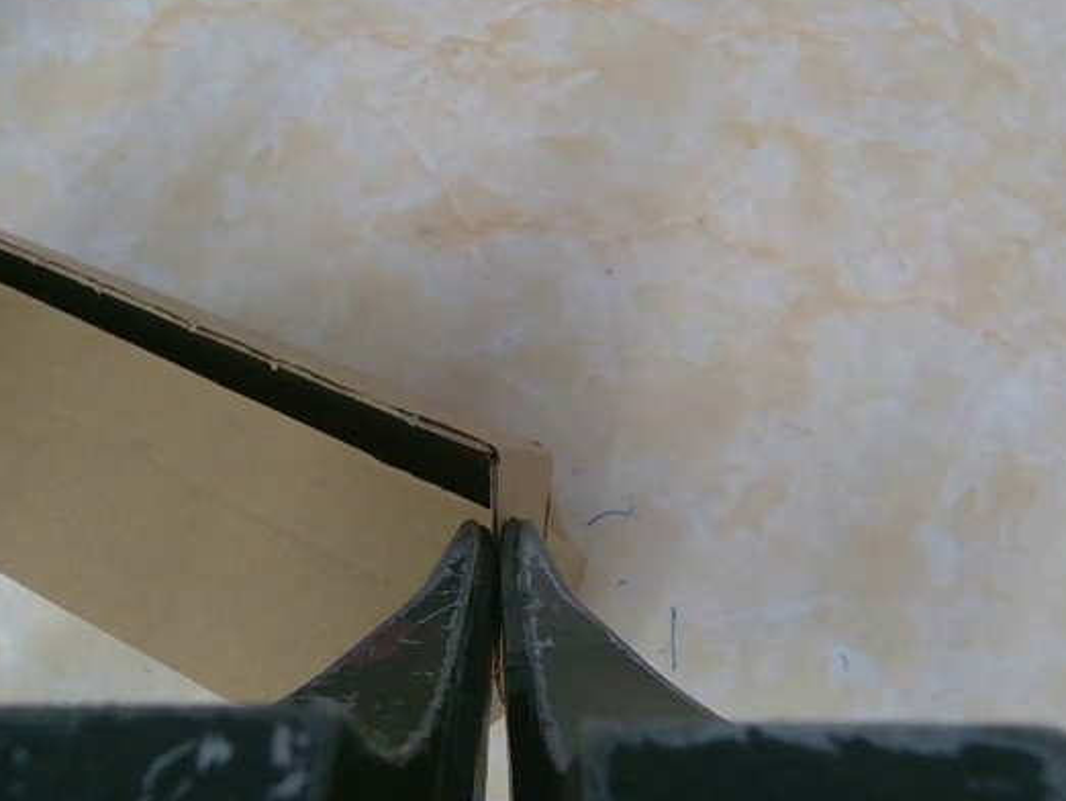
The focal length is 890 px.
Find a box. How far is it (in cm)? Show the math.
Pixel: (201, 483)
Edges: (19, 581), (137, 287)
Span in pixels = sqrt((137 - 19)^2 + (581 - 287)^2) = 317 px
True span: about 7.2 cm
Distance from the camera = focal length * true span / span in pixels = 890 * 7.2 / 317 = 20.2 cm
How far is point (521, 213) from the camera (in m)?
0.403
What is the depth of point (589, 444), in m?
0.375
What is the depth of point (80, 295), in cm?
21.7
